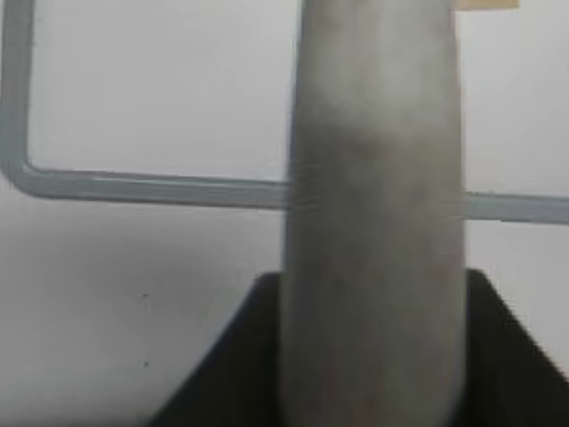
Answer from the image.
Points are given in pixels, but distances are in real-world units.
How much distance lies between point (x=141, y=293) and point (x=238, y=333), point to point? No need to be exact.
7 in.

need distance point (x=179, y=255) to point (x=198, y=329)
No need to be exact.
1 in.

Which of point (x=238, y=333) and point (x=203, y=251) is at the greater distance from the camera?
Point (x=203, y=251).

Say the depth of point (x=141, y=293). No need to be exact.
11 in.

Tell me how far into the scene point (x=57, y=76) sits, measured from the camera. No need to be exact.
11 in.

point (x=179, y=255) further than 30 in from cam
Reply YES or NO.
NO.

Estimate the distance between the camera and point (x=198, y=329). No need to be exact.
11 in.

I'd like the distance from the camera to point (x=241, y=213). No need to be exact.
11 in.

